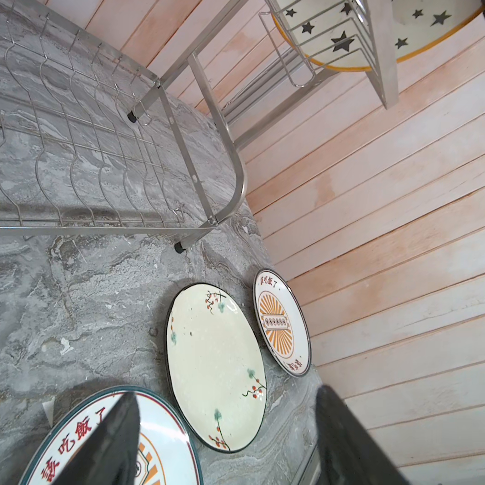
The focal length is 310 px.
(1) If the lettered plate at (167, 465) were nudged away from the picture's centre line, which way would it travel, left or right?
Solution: left
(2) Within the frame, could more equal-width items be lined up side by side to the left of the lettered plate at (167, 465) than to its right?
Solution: no
